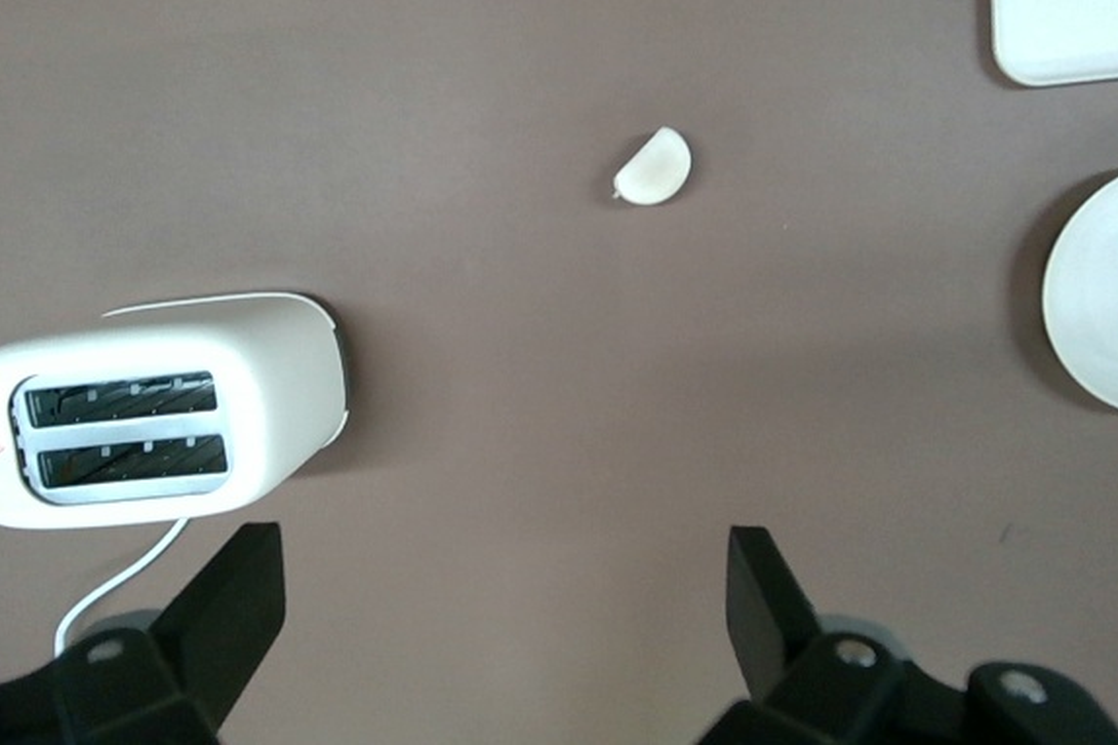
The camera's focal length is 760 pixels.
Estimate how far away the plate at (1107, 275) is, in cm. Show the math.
True span ≈ 16.9 cm
Edge pixels: (1106, 186), (1106, 400)
Apparent span = 400 - 186 = 214 px
Distance = focal length · true span / apparent span = 760 · 16.9 / 214 = 60.0 cm
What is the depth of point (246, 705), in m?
0.679
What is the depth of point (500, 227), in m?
0.621
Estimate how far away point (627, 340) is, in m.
0.626
